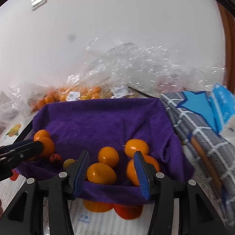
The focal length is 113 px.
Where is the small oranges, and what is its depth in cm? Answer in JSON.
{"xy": [108, 156], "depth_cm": 15.3}
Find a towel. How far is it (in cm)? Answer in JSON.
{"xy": [102, 119], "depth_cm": 26.5}
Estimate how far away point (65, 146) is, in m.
0.21
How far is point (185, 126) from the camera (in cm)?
16.6
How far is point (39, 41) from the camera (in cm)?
31.8
